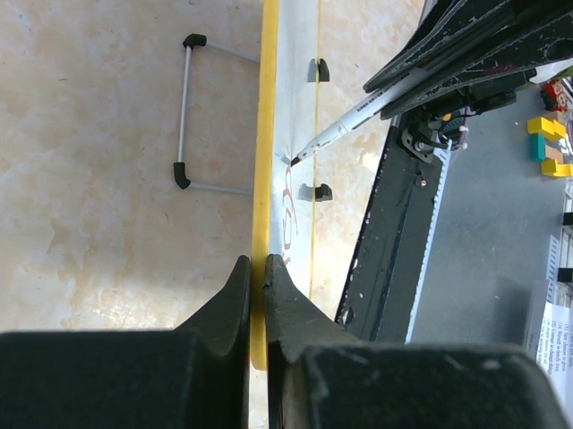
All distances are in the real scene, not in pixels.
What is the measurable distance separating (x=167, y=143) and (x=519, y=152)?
0.684 metres

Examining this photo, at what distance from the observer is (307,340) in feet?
0.240

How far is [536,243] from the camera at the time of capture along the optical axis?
2.487 feet

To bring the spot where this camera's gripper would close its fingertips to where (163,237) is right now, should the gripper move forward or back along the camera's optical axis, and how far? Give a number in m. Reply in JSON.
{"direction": "forward", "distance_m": 0.198}

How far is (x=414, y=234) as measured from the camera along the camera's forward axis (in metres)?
0.552

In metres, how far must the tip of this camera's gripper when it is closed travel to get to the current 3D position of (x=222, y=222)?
0.241

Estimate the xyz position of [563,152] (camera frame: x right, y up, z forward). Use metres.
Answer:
(0.573, 0.129, 0.834)

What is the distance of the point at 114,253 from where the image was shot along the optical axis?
1.052 ft

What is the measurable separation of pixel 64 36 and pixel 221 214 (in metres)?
0.208

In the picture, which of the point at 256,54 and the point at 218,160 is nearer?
the point at 218,160

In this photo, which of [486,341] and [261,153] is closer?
[261,153]

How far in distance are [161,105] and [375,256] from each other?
0.316 metres

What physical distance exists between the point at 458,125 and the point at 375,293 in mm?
326

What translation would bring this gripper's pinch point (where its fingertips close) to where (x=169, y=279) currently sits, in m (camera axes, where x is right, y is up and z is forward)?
(-0.097, -0.040, 0.198)

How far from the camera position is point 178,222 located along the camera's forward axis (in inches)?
14.06

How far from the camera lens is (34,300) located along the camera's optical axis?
283 mm

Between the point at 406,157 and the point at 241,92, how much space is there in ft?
0.875

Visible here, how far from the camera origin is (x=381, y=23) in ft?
1.858

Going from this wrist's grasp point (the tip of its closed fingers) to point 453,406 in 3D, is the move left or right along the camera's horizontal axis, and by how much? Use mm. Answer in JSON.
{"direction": "right", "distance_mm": 23}

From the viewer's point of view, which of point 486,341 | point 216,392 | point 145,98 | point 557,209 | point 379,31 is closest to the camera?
point 216,392

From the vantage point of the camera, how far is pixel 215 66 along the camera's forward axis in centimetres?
39.7

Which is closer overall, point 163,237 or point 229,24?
point 163,237

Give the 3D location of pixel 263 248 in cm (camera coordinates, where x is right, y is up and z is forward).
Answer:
(-0.9, -1.2, 14.2)

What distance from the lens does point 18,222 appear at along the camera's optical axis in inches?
11.09

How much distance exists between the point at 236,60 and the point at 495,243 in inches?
20.78

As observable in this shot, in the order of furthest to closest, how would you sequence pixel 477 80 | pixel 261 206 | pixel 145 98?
pixel 145 98, pixel 477 80, pixel 261 206

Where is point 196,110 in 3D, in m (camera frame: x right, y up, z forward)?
(-0.090, 0.104, 0.379)
